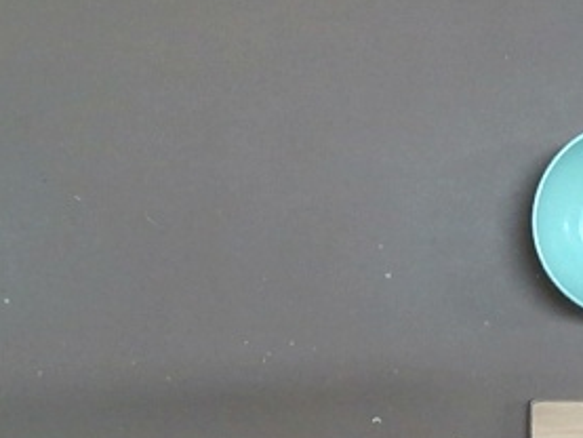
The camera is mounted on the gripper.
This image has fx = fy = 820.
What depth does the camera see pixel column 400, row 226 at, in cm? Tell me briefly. Pixel column 400, row 226 has a depth from the camera of 60.1cm.
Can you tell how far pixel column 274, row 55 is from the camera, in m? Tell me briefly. Relative to the camera, pixel column 274, row 55 sits at a depth of 0.627m.
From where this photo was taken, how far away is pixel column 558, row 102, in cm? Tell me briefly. Pixel column 558, row 102 appears at a camera distance of 58.6cm.
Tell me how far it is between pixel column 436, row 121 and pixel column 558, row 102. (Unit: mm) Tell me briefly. Pixel column 436, row 121 and pixel column 558, row 102 are 90mm apart.
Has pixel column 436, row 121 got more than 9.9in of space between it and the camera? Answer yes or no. Yes.
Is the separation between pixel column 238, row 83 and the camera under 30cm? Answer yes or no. No.
